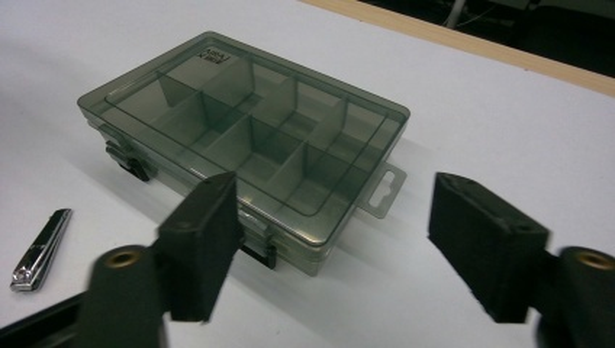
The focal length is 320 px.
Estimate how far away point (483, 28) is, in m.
1.694
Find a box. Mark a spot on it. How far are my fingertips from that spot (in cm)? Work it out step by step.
Where the fingertips would meet: at (331, 191), depth ~ 11.2 cm
Box: at (248, 138), depth ~ 24.1 cm
Ahead = object depth - fingertip depth = 24.1 - 11.2 = 12.9 cm
Right of the fingertips ~ -5.3 cm
Down from the fingertips ~ -3.3 cm
Distance = sqrt(ahead**2 + right**2 + down**2) = sqrt(12.9**2 + (-5.3)**2 + (-3.3)**2) = 14.3 cm
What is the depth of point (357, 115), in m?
0.256
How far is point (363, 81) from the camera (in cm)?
32.7
